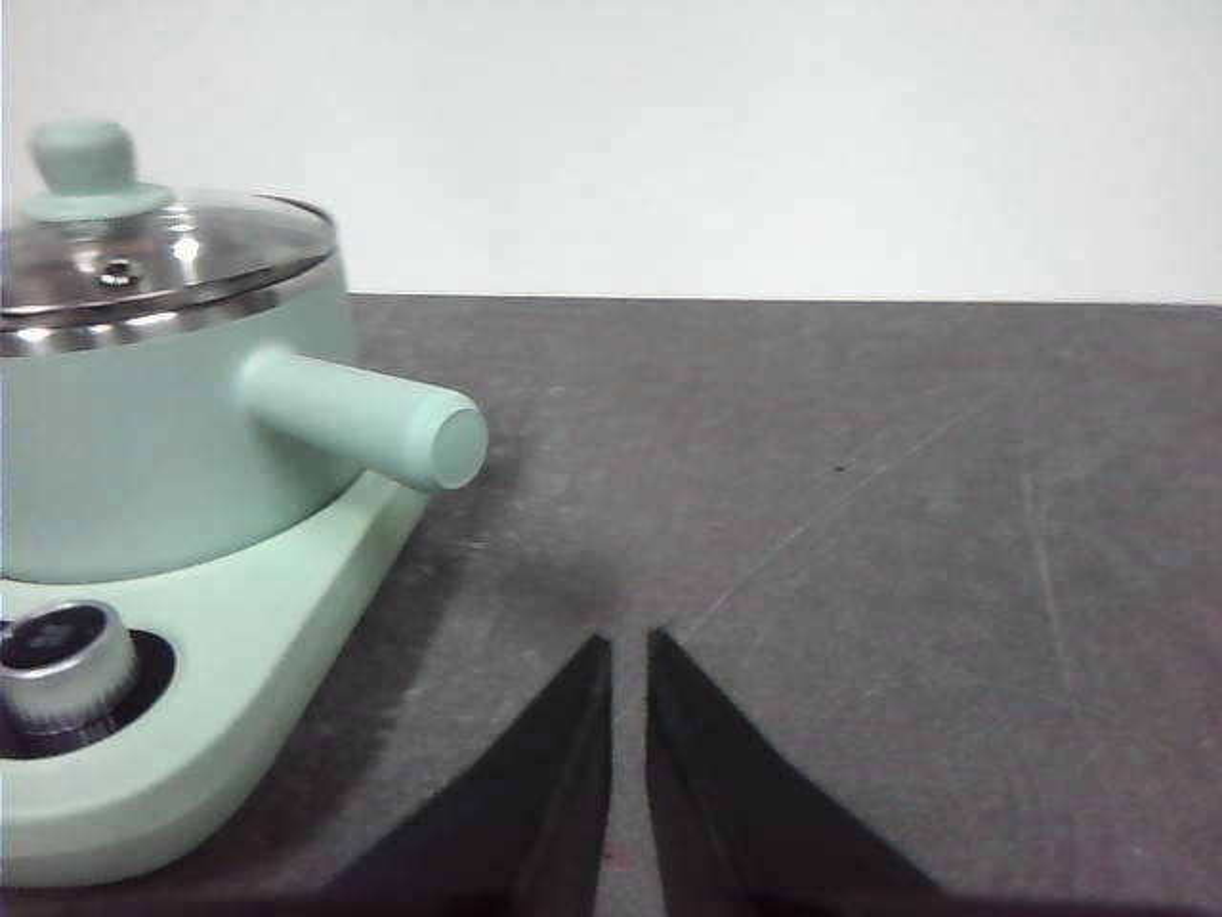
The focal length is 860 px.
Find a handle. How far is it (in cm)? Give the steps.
Pixel: (413, 430)
Endpoints: (349, 456), (377, 372)
Apparent size = sqrt((377 - 349)^2 + (456 - 372)^2) = 89 px
Physical size: about 2.7 cm
Depth = focal length * physical size / apparent size = 860 * 2.7 / 89 = 26.1 cm
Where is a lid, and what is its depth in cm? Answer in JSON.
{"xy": [107, 247], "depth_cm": 27.5}
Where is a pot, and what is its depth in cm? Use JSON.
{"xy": [193, 409], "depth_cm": 27.4}
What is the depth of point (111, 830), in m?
0.21
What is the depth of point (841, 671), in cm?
32.5
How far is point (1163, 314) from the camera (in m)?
0.68
